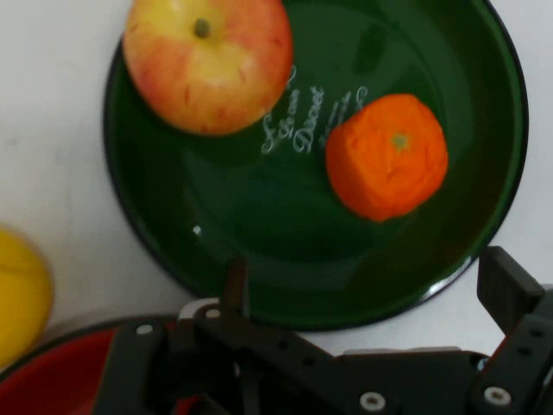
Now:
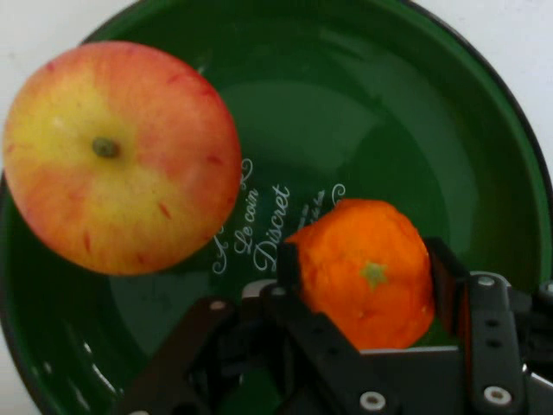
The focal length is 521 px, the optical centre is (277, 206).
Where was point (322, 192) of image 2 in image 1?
[349, 92]
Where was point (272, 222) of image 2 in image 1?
[309, 114]
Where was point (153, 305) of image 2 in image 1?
[216, 172]
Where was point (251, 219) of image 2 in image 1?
[293, 111]
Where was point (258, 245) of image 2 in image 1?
[298, 131]
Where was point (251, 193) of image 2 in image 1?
[294, 92]
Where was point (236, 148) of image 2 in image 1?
[291, 39]
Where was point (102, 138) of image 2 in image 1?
[203, 19]
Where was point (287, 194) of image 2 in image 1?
[322, 93]
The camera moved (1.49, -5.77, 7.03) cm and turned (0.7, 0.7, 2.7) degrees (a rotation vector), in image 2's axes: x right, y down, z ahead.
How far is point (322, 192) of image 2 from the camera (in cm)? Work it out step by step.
Match in image 1: (349, 92)
Lens distortion: small
With the camera's turn undone = (349, 92) rotated by (-0.7, -0.7, -2.7) degrees = (337, 96)
Shift in y = 96 - 192 = -96 px
Pixels from centre = 96 - 206 = -110 px
Depth = (focal length · move down - pixels from centre · move ahead) / shift = (521 · (-5.77) - (-110) · 7.03) / (-96) = (-3006.17 - (-773.3)) / (-96) = -2232.87 / (-96) = 23.3 cm
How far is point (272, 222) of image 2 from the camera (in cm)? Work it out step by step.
Match in image 1: (309, 114)
Lens distortion: small
With the camera's turn undone = (309, 114) rotated by (-0.7, -0.7, -2.7) degrees = (298, 119)
Shift in y = 119 - 222 = -103 px
Pixels from centre = 119 - 206 = -87 px
Depth = (focal length · move down - pixels from centre · move ahead) / shift = (521 · (-5.77) - (-87) · 7.03) / (-103) = (-3006.17 - (-611.61)) / (-103) = -2394.56 / (-103) = 23.2 cm
